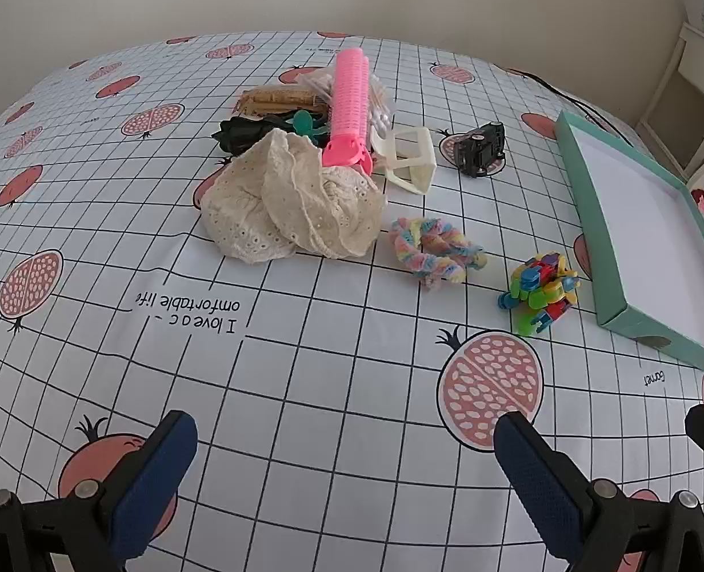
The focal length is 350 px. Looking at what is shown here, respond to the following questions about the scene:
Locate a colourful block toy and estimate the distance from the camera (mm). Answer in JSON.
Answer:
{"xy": [540, 292], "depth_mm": 171}

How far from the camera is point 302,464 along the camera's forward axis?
0.465 ft

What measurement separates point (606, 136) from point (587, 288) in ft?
0.896

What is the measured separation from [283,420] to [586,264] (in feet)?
0.792

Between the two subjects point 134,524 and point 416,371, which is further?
point 416,371

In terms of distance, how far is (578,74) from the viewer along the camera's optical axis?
0.491m

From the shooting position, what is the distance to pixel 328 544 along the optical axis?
12.1cm

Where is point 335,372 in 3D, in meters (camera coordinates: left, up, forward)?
(0.008, -0.042, 0.168)

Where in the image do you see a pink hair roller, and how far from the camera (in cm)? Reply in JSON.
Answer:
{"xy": [348, 103], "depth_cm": 21.8}

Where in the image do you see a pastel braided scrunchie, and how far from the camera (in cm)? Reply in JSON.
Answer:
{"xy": [436, 252], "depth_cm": 19.1}

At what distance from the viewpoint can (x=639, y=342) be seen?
194 millimetres

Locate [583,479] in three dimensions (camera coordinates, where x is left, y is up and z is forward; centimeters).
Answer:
(-5.9, -4.6, 6.3)

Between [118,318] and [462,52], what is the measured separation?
0.679m

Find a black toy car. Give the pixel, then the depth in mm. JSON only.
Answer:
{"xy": [482, 148], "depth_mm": 251}

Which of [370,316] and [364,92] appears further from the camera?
[364,92]

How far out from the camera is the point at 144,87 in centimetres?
35.4

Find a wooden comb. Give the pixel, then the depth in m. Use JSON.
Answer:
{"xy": [276, 98], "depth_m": 0.281}

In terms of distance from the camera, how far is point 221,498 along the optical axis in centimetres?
12.8

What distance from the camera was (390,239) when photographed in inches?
8.62

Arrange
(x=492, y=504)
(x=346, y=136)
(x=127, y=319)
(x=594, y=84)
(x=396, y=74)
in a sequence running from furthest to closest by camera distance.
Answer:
(x=594, y=84) > (x=396, y=74) > (x=346, y=136) > (x=127, y=319) > (x=492, y=504)

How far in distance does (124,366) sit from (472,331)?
0.193 meters

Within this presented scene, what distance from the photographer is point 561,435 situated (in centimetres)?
15.5

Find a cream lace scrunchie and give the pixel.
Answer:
(294, 206)
